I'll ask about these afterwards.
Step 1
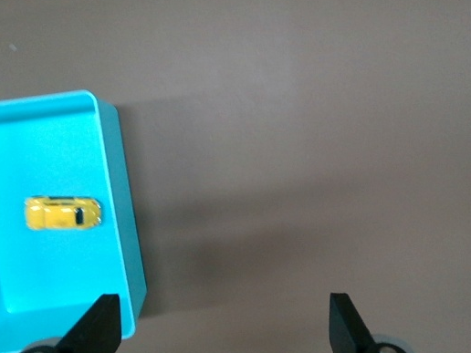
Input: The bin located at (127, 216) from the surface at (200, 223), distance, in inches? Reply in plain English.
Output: Straight line: 4.3 inches.
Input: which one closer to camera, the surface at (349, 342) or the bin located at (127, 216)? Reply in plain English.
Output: The surface at (349, 342), by the look of it.
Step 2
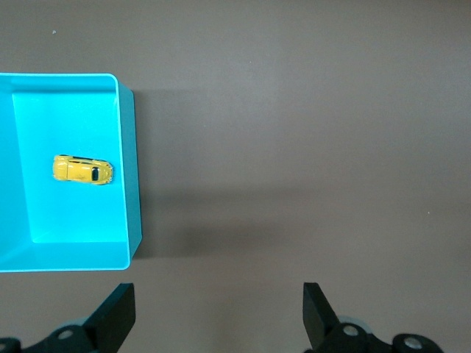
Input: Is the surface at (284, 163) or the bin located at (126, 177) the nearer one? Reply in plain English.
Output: The bin located at (126, 177) is the nearer one.
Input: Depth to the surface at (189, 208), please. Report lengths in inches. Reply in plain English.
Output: I'd estimate 22.3 inches.
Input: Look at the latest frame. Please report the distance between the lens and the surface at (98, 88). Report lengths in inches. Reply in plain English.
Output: Estimated at 19.5 inches.
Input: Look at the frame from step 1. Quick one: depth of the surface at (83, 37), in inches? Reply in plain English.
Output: 19.8 inches from the camera.
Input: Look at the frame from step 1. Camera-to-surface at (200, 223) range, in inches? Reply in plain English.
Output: Around 21.5 inches.
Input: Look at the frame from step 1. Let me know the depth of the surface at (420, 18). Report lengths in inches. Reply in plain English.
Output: Looks like 19.6 inches.
